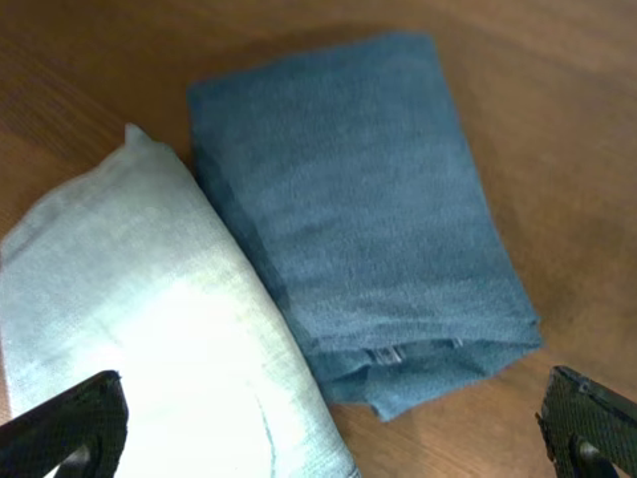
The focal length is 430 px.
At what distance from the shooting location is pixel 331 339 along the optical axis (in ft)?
0.807

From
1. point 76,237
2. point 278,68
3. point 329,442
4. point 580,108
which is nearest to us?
point 329,442

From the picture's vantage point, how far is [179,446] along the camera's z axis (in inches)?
8.94

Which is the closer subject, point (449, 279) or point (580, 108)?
point (449, 279)

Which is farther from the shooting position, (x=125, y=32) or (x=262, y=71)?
(x=125, y=32)

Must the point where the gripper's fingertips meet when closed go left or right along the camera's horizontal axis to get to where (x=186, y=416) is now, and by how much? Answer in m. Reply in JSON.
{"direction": "left", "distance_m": 0.073}

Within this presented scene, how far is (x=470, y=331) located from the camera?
0.251 meters

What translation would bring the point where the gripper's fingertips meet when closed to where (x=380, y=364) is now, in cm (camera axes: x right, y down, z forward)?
(3.5, 4.4, 17.2)

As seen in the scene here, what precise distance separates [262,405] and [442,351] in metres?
0.118

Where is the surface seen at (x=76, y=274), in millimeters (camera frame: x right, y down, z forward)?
(-139, 20, 252)

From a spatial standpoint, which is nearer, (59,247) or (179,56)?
(59,247)

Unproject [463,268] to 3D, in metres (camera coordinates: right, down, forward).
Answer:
(0.086, 0.018, 0.250)

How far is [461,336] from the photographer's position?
253 mm

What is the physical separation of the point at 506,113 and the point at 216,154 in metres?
0.235

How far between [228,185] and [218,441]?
149 millimetres

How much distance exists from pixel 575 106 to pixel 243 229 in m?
0.292

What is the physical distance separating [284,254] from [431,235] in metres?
0.089

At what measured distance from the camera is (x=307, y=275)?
0.830 ft

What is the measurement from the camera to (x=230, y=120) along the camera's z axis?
287 mm

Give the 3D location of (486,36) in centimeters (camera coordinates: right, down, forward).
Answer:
(14.8, -17.9, 37.2)

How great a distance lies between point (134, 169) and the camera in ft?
0.864

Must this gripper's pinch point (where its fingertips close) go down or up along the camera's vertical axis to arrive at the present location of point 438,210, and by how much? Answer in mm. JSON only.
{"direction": "up", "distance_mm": 52}

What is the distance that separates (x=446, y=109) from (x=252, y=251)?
0.163 m

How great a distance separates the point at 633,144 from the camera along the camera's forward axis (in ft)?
1.105

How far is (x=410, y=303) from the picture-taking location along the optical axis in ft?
0.796

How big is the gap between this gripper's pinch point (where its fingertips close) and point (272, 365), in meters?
0.141

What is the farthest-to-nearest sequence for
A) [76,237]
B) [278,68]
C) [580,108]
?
1. [580,108]
2. [278,68]
3. [76,237]
